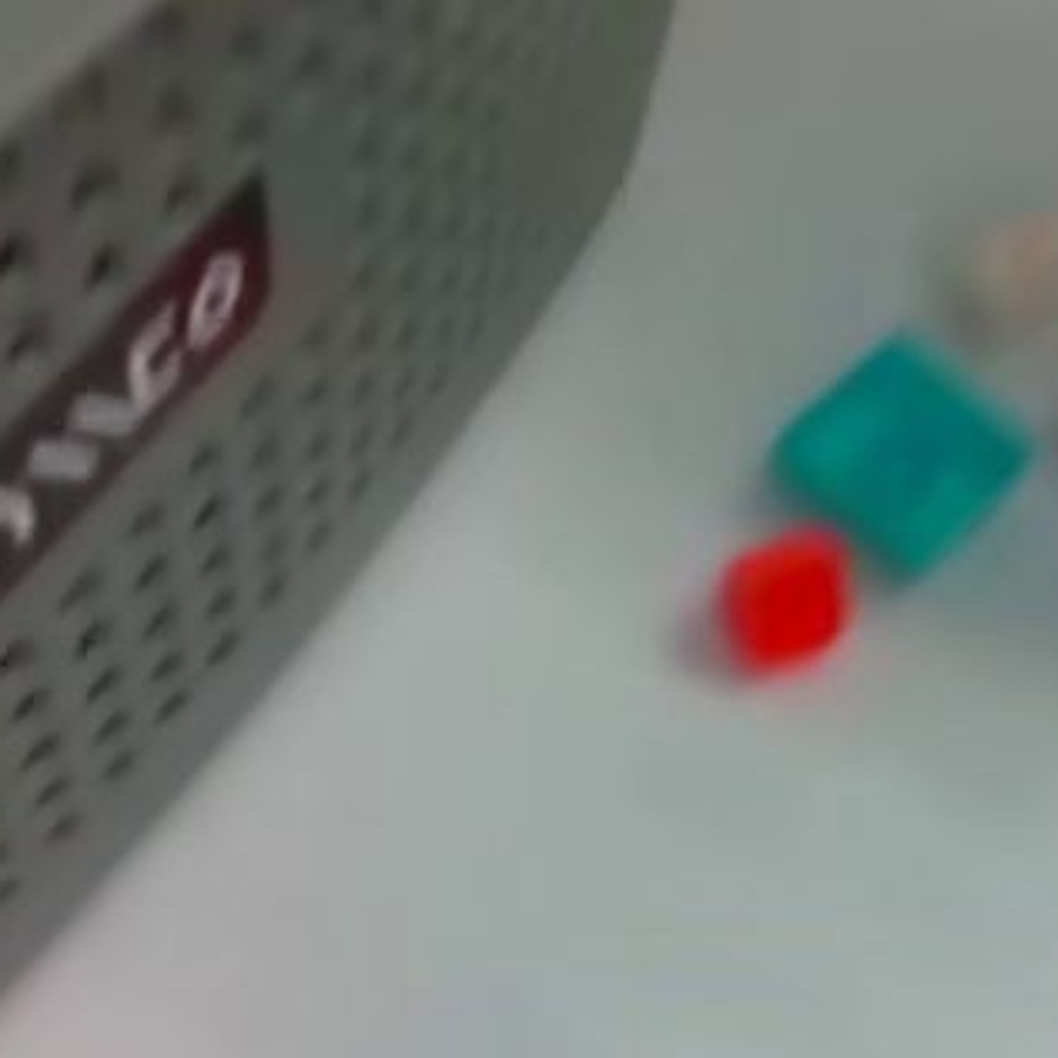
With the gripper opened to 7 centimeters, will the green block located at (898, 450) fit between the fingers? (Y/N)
Y

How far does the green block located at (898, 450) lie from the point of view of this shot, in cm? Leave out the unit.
32.7

